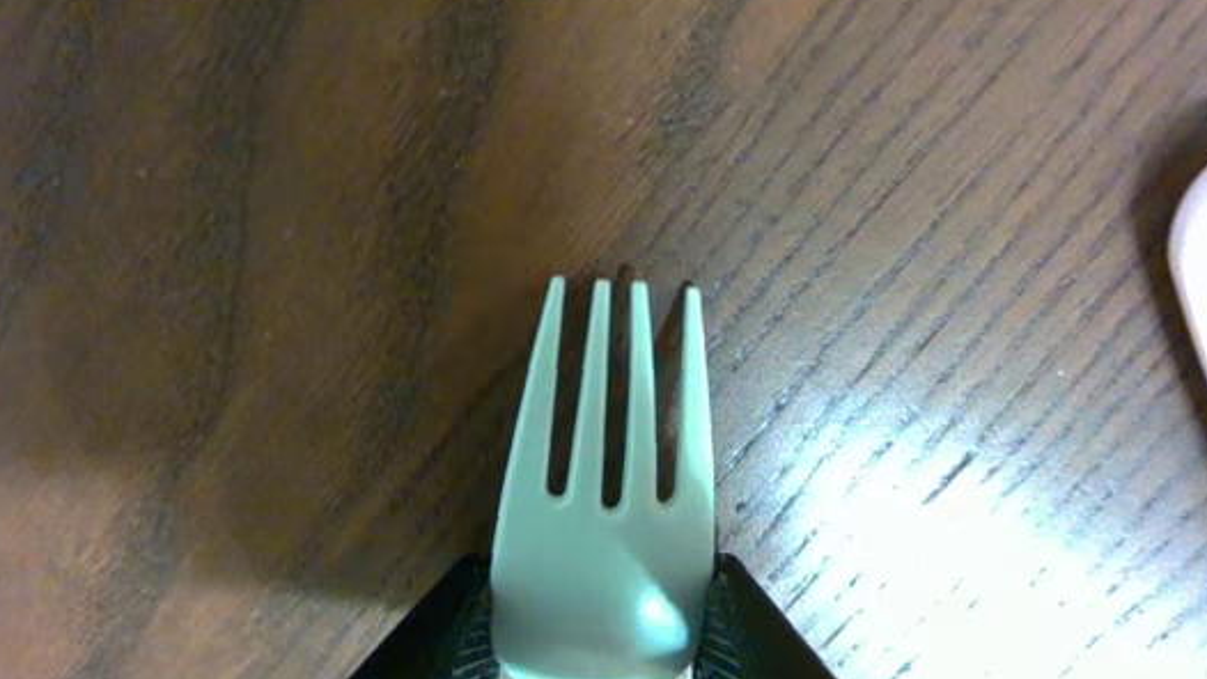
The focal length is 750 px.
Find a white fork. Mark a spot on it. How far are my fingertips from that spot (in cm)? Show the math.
Where the fingertips would meet: at (590, 612), depth ~ 9.5 cm
White fork: at (602, 570), depth ~ 8.5 cm
Forward = object depth - fingertip depth = 8.5 - 9.5 = -1.0 cm
Right of the fingertips ~ 0.1 cm
Down from the fingertips ~ -0.8 cm
Straight-line distance = sqrt(forward**2 + right**2 + down**2) = sqrt((-1.0)**2 + 0.1**2 + (-0.8)**2) = 1.3 cm
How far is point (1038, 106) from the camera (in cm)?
7.9
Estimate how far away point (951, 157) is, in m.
0.081
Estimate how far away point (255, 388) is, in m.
0.087
